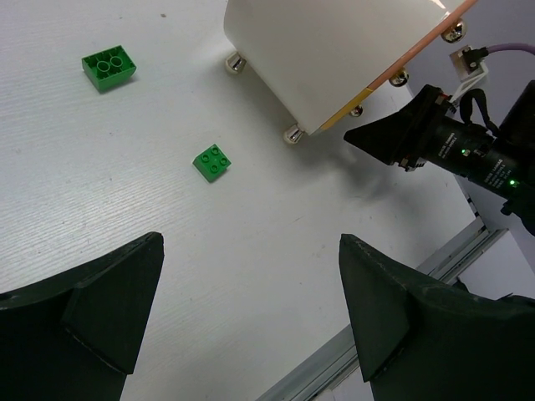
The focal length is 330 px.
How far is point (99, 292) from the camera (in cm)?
9.2
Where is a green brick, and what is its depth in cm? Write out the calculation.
Location: (109, 67)
Endpoints: (88, 77), (129, 57)
Apparent span = √((129 - 88)² + (77 - 57)²) = 46 px
Physical span ≈ 5.1 cm
Depth = focal length × physical span / apparent span = 330 × 5.1 / 46 = 36.6 cm
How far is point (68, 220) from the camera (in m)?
0.33
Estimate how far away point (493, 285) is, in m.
0.57
